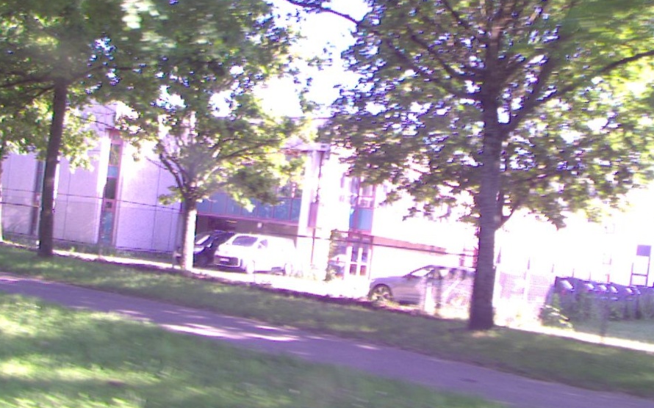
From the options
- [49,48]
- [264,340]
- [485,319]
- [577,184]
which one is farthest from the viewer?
[49,48]

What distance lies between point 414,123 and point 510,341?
294 inches

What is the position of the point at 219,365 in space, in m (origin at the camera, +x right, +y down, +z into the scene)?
(-1.11, 1.63, 7.54)

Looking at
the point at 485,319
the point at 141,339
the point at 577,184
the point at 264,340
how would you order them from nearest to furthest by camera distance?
the point at 141,339 → the point at 264,340 → the point at 485,319 → the point at 577,184

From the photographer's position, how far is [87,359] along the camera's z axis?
7.38 m

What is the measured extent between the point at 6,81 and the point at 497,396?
17142mm

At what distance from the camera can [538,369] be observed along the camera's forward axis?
9382mm

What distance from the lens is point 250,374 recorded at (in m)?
7.12

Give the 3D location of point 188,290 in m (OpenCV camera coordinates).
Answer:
(-2.97, 1.80, 15.75)

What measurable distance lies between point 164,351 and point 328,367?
69.1 inches

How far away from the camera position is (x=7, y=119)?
70.8 feet

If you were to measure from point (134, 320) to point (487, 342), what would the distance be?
5297mm

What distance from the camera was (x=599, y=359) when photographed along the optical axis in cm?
1026

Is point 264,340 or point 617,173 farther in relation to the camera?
point 617,173

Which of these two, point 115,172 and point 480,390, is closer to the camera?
point 480,390

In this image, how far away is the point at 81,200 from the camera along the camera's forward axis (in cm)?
4043

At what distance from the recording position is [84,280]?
14913mm

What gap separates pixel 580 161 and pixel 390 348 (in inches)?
359

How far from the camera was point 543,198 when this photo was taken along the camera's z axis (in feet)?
59.6

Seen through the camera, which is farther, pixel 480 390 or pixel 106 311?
pixel 106 311

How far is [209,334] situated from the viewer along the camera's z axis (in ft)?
32.8

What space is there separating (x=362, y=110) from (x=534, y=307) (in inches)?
374

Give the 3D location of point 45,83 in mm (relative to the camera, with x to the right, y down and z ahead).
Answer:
(-7135, -2923, 19332)
